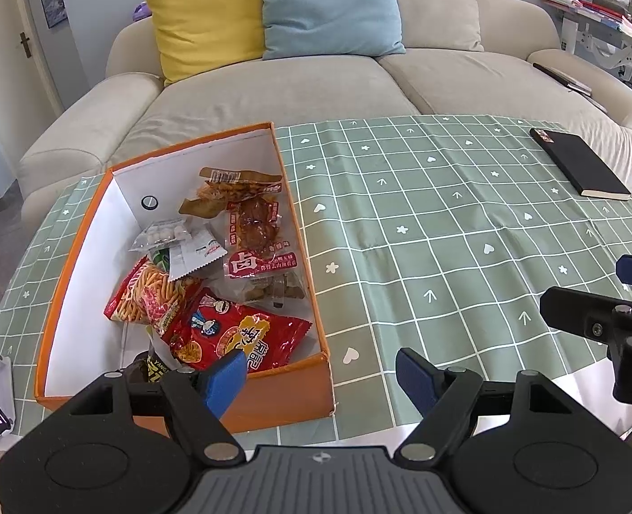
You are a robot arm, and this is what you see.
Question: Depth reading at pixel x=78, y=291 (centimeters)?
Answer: 24.9

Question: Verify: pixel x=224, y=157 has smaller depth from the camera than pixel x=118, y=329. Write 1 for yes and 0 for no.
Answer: 0

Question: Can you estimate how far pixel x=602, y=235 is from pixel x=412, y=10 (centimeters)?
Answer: 95.0

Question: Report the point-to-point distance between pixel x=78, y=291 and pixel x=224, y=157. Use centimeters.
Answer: 22.4

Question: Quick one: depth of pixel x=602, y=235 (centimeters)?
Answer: 35.3

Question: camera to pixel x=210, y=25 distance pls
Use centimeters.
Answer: 86.4

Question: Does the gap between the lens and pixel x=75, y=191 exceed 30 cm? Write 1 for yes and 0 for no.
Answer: 1

